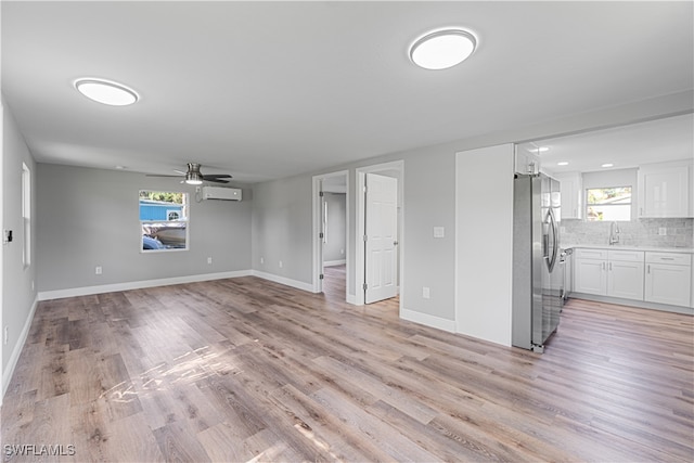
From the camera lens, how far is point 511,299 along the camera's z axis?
10.8ft

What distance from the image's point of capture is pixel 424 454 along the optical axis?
5.74 ft

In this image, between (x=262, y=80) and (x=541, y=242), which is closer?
(x=262, y=80)

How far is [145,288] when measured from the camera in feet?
20.2

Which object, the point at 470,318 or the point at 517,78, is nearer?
the point at 517,78

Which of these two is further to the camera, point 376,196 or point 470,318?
point 376,196

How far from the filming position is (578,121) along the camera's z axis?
2.78 meters

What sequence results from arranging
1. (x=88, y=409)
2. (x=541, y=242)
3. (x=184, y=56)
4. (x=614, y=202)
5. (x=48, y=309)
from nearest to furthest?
(x=184, y=56)
(x=88, y=409)
(x=541, y=242)
(x=48, y=309)
(x=614, y=202)

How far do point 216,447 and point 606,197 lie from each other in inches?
276

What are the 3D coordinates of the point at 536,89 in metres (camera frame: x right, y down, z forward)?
(1.40, -1.05, 2.26)

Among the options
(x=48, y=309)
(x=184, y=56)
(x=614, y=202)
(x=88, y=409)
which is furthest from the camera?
(x=614, y=202)

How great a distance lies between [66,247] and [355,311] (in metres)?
5.29

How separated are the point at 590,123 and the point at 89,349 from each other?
5.35 meters

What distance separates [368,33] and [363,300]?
161 inches

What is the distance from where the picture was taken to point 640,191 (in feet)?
16.6

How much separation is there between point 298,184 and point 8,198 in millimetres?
4224

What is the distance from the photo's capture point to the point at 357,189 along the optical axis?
4977 millimetres

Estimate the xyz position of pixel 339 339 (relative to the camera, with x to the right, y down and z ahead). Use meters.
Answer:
(-0.08, 1.24, 3.50)

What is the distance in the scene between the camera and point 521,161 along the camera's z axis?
3432mm

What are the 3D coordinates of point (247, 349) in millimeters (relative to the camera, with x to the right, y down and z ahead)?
(-1043, 1243, 3217)

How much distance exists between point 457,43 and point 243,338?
3425mm

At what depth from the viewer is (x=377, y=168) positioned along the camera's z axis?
4633 mm

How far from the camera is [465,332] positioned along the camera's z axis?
3646 mm
